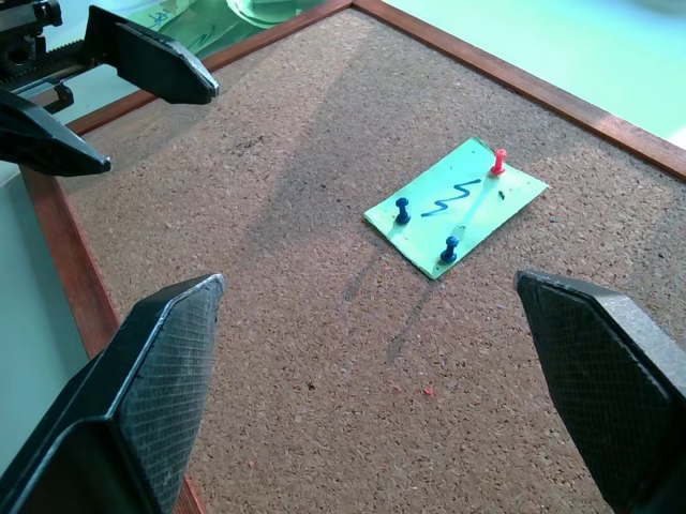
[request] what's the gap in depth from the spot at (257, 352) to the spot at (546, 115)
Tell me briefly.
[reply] 6.4 cm farther.
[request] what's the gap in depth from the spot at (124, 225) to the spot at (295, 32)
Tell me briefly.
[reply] 10.0 cm farther.
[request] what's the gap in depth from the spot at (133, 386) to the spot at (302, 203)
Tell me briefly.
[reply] 17.1 cm farther.
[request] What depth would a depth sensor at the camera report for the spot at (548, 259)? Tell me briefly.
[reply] Somewhere near 19.4 cm.
